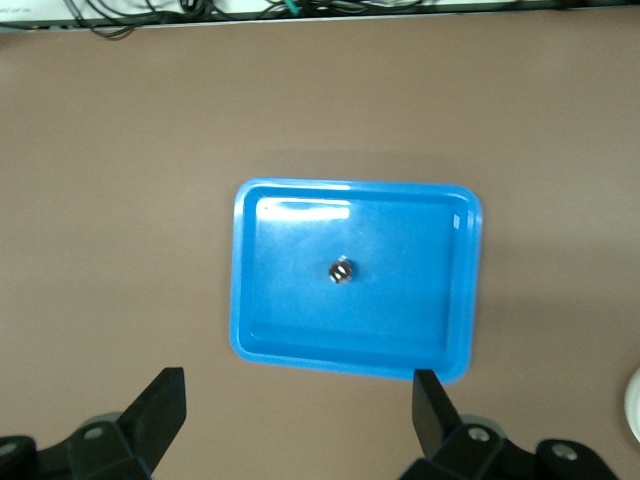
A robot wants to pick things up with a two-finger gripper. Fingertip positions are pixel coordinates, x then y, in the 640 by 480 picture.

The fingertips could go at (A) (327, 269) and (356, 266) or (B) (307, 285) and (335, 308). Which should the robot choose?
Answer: A

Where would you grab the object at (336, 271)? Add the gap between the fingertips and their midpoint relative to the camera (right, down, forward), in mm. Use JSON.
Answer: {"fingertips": [[327, 258], [355, 282]], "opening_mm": 50, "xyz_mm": [26, 36, 535]}

